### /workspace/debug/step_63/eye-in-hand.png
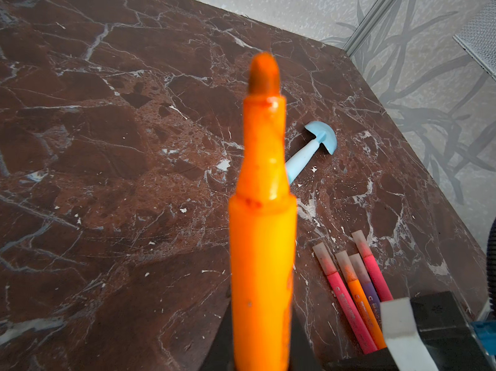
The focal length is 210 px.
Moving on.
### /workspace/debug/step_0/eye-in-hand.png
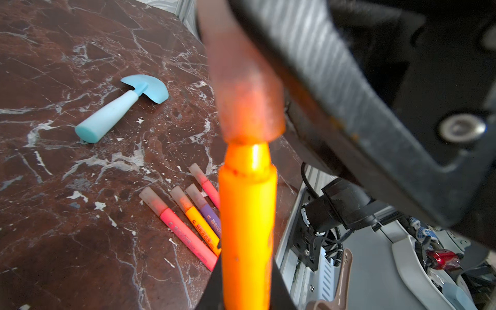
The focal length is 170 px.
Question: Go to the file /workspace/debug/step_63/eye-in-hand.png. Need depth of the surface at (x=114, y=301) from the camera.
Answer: 175 mm

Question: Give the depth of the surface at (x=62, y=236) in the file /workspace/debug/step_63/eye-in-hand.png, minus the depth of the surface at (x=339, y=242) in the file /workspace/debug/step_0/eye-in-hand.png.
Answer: -209 mm

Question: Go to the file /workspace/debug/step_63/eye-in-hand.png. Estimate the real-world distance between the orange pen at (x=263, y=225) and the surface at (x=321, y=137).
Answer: 346 mm

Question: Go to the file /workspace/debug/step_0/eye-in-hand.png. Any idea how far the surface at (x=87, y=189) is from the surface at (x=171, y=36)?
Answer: 497 mm

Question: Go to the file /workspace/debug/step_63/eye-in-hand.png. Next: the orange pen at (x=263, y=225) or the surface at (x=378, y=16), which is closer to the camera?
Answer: The orange pen at (x=263, y=225)

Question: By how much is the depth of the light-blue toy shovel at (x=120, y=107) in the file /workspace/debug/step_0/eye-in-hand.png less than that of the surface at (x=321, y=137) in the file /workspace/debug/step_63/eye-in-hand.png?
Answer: 105 mm

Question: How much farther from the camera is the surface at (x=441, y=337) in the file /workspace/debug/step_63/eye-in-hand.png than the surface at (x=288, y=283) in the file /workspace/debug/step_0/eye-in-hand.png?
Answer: 41 mm

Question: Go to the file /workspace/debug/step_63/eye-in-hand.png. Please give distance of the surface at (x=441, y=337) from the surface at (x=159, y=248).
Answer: 213 mm

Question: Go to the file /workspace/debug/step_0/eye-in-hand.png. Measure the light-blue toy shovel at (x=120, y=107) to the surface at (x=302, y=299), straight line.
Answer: 388 mm

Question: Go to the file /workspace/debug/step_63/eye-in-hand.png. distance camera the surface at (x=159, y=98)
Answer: 285 mm

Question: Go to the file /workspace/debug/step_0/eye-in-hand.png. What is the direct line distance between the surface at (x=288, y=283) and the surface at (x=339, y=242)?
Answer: 404 mm

